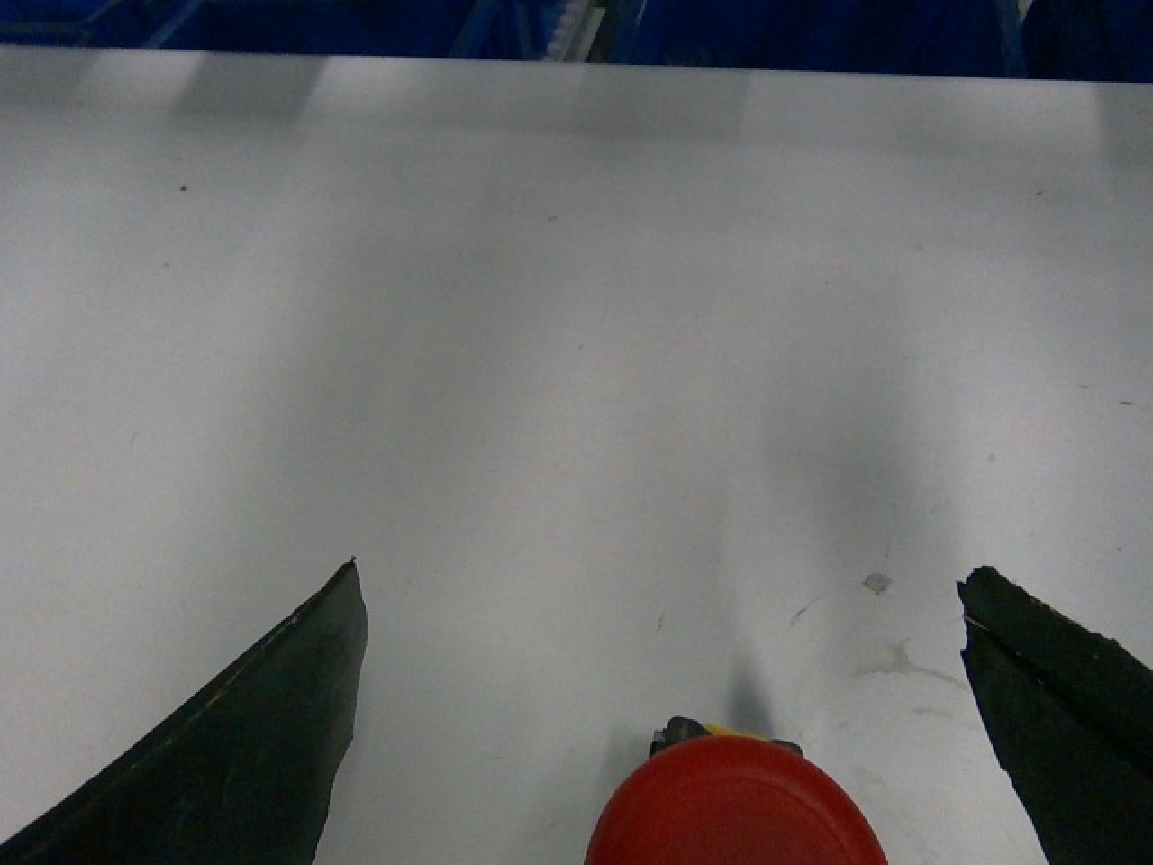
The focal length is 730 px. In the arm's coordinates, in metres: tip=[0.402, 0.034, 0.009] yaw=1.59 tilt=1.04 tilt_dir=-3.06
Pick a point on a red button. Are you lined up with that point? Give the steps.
Red button: pixel (735, 808)
Going straight down, the gripper lands at: (671, 695)
Offset right in the image: about 0.009 m
Offset up in the image: about -0.025 m
Image right, in the arm's axes = (cos(yaw), sin(yaw)) = (cos(1.59), sin(1.59)) = (-0.019, 1.000)
Image up, in the arm's axes = (-sin(yaw), cos(yaw)) = (-1.000, -0.019)
Move = offset right * image right + offset up * image up = 0.009 * (-0.019, 1.000) + (-0.025) * (-1.000, -0.019) = (0.025, 0.009) m
Goal = tip + move = (0.402, 0.034) + (0.025, 0.009) = (0.427, 0.043) m
Length of the move = sqrt(0.025^2 + 0.009^2) = 0.027 m
Lined up (within 0.02 m)? 0.027 >= 0.02, so no
